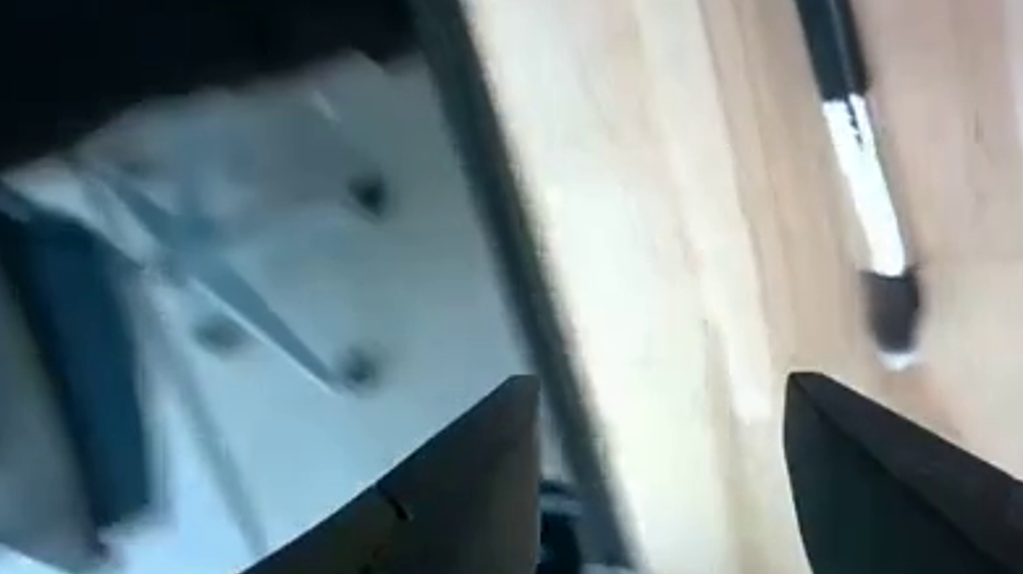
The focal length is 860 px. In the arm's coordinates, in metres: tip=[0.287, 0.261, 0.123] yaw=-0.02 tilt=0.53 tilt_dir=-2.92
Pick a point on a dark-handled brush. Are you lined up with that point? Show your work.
Dark-handled brush: at (893, 318)
Going straight down, the gripper lands at: (903, 144)
Gap right in the image ≈ 0.006 m
Gap up in the image ≈ -0.047 m
Image right, in the arm's axes = (cos(yaw), sin(yaw)) = (cos(-0.02), sin(-0.02)) = (1.000, -0.020)
Image up, in the arm's axes = (-sin(yaw), cos(yaw)) = (0.020, 1.000)
Move = gap right × image right + gap up × image up = 0.006 × (1.000, -0.020) + (-0.047) × (0.020, 1.000) = (0.005, -0.047) m
New position = tip + move = (0.287, 0.261) + (0.005, -0.047) = (0.292, 0.214) m
Length of the move = √(0.005² + (-0.047)²) = 0.047 m
Lined up (within 0.02 m)? 0.047 ≥ 0.02, so no
